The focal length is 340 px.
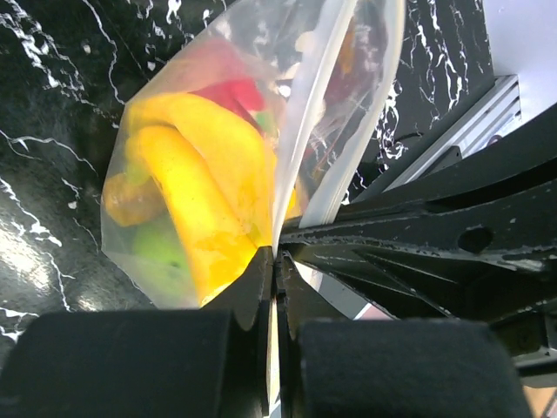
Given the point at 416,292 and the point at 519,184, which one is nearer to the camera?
the point at 519,184

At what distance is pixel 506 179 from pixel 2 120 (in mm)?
314

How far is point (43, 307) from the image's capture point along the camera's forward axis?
0.29 metres

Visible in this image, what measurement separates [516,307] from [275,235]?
0.286 ft

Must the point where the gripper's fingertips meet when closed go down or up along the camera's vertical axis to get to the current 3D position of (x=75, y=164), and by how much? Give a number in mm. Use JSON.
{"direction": "up", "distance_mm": 59}

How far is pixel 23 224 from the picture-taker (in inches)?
10.51

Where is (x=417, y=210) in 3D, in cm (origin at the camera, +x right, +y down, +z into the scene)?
(4.7, -0.1, 11.5)

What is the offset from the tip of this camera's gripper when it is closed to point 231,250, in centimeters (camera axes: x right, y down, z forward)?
(-2.3, 0.0, 2.2)

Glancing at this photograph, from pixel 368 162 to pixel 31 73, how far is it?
0.37 m

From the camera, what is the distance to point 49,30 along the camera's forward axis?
251 millimetres

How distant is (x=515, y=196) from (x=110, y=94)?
0.967ft

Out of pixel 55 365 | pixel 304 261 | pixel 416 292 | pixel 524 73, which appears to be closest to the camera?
pixel 55 365

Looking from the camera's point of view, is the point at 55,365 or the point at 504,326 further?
the point at 504,326

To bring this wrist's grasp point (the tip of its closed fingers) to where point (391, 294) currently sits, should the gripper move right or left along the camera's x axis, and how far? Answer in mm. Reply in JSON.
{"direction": "right", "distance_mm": 49}

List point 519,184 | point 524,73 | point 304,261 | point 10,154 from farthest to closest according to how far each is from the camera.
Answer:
1. point 524,73
2. point 10,154
3. point 304,261
4. point 519,184

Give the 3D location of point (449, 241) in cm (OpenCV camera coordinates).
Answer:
(5.0, 0.9, 10.0)

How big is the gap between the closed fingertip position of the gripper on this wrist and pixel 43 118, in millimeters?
231

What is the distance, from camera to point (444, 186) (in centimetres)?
11.2

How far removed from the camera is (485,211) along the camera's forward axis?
97 mm

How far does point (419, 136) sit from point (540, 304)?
0.46 m

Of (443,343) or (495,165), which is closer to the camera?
(443,343)

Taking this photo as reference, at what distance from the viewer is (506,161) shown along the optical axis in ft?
0.33

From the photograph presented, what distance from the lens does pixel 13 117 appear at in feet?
0.82

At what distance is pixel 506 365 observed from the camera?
0.03 meters

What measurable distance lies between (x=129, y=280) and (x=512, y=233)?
31.6 cm

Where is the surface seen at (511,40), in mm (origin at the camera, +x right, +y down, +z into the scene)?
(409, -303, 593)

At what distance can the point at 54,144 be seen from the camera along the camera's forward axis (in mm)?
267
